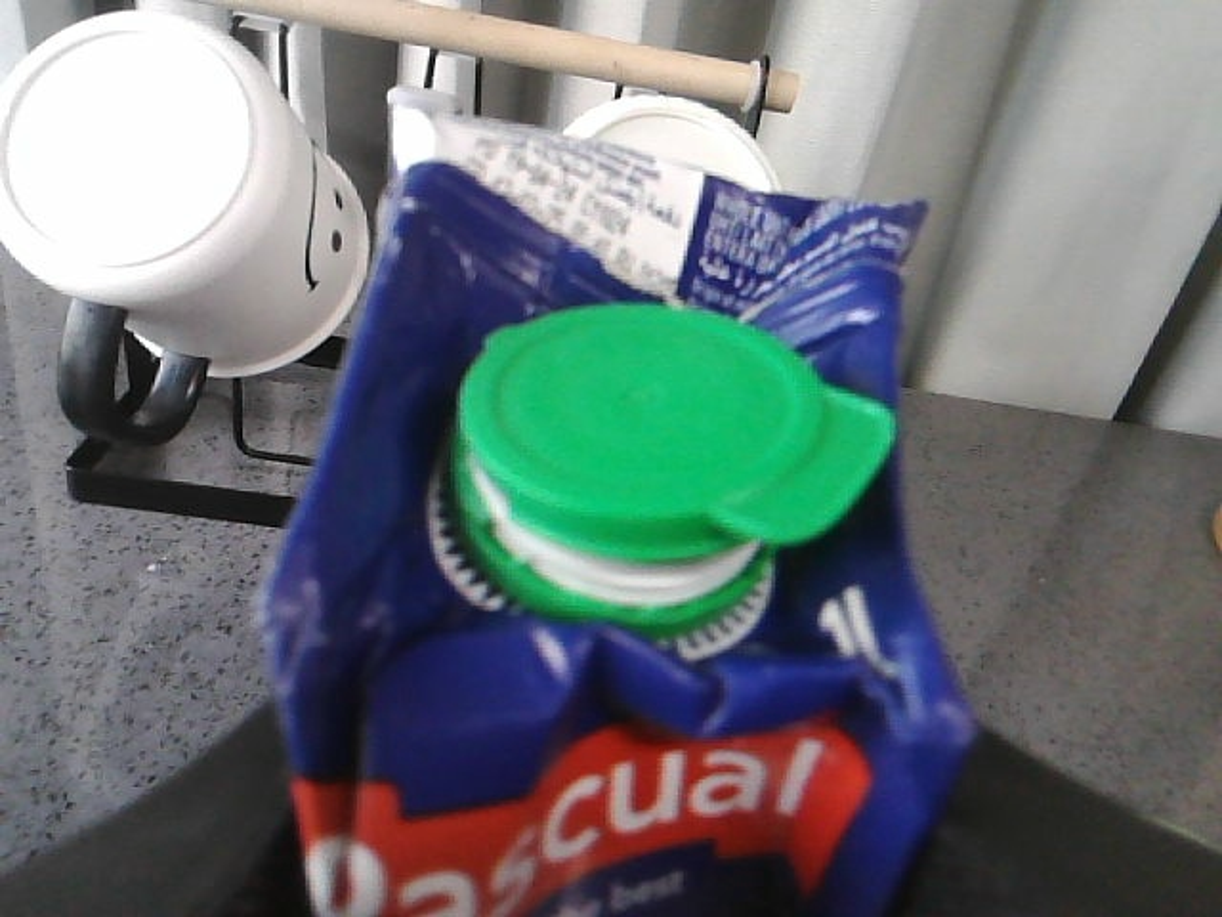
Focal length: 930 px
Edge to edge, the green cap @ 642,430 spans 1.3 in.
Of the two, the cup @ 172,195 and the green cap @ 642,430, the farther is the cup.
